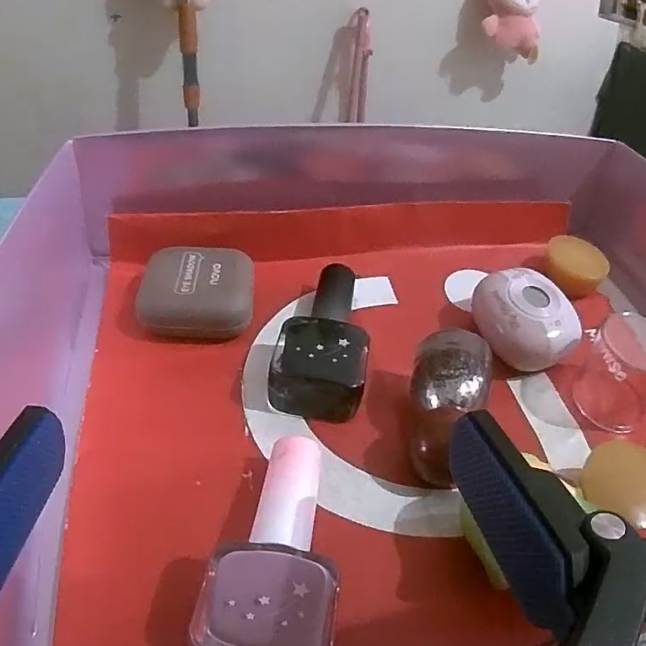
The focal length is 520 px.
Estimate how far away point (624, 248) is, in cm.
25.7
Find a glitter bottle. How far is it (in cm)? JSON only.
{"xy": [449, 388], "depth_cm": 16.6}
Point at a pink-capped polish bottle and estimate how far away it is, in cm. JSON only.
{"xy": [267, 594], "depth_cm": 11.0}
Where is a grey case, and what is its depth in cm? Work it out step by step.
Location: (196, 293)
Endpoints: (137, 292), (253, 295)
Size in pixels = √((253 - 137)² + (295 - 292)²) = 116 px
Physical size ≈ 4.9 cm
Distance = focal length × physical size / size in pixels = 520 × 4.9 / 116 = 22.0 cm
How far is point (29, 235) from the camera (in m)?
0.175
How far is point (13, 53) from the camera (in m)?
1.019
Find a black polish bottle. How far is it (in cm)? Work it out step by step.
Location: (322, 363)
Endpoints: (279, 335), (368, 348)
Size in pixels = √((368 - 279)² + (348 - 335)²) = 90 px
Physical size ≈ 3.3 cm
Distance = focal length × physical size / size in pixels = 520 × 3.3 / 90 = 19.1 cm
